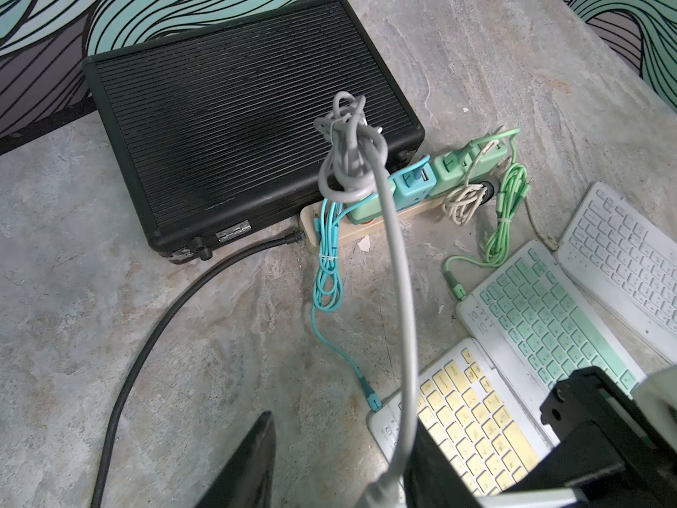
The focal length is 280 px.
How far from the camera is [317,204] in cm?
30.4

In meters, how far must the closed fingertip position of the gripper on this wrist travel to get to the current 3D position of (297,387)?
0.209

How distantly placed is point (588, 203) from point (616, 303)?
0.128 meters

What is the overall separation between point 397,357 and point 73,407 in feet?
1.019

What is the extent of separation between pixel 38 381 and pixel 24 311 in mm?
65

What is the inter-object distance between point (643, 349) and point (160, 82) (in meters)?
0.614

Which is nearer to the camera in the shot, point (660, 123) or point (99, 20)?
point (99, 20)

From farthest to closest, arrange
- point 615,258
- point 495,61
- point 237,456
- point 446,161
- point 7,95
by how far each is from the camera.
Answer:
point 495,61 > point 615,258 > point 7,95 > point 446,161 > point 237,456

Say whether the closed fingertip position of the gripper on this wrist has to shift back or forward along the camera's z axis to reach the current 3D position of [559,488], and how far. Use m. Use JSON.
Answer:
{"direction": "forward", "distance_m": 0.043}

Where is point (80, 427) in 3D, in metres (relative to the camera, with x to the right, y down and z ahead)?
(-0.233, 0.147, 0.252)

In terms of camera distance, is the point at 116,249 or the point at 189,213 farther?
the point at 116,249

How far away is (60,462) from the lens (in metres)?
0.244

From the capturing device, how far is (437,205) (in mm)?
359

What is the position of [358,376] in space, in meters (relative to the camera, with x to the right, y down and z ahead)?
(0.020, 0.120, 0.295)

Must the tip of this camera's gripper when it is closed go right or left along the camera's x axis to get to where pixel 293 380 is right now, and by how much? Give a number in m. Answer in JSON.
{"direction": "left", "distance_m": 0.045}

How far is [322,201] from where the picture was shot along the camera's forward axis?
0.301 metres

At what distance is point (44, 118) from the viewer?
33.7cm

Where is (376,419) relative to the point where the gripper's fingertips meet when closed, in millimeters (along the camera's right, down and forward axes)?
(38, 104, 190)

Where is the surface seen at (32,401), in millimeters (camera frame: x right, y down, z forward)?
(-276, 125, 252)

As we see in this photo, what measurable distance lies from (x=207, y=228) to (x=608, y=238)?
0.495 metres

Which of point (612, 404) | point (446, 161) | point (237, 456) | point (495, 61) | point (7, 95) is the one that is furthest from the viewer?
point (495, 61)

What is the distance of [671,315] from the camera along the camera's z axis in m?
0.361

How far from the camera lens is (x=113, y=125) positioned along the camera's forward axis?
0.874 feet

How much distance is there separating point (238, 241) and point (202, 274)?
5.0 cm

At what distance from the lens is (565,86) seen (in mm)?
451

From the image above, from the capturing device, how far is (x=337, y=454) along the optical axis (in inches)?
10.79

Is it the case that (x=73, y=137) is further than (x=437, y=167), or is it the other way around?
(x=73, y=137)
